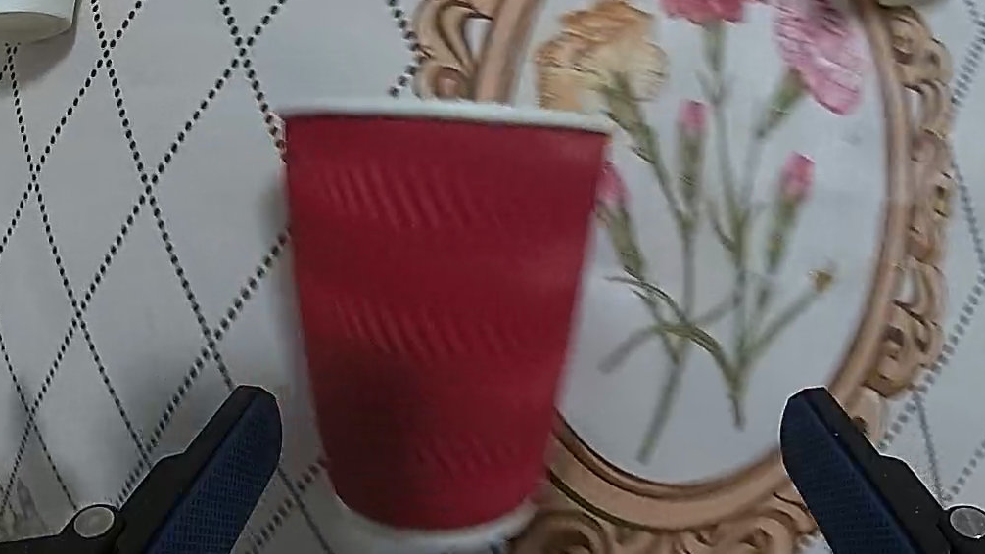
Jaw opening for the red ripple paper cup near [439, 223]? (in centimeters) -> 6.4 cm
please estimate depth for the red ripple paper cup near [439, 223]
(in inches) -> 4.7 in
